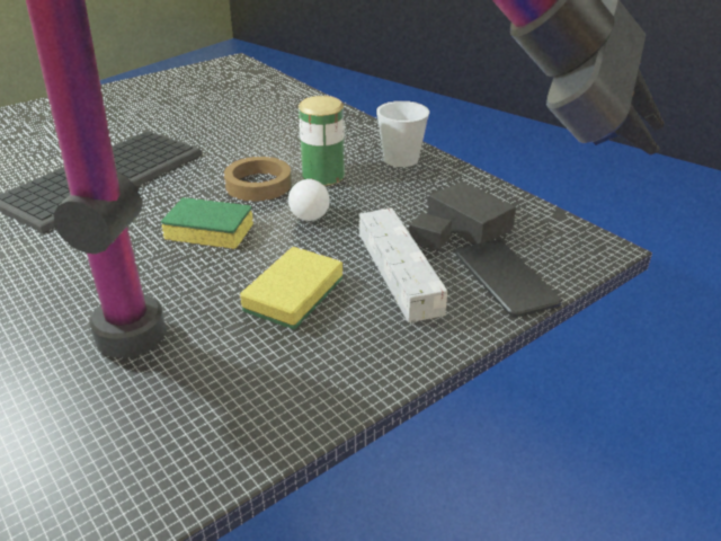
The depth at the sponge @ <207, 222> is 897 mm.
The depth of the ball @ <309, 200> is 921 mm.
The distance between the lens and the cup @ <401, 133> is 1053 mm.
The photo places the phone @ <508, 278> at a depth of 832 mm.
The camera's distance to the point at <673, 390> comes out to 1876 mm.
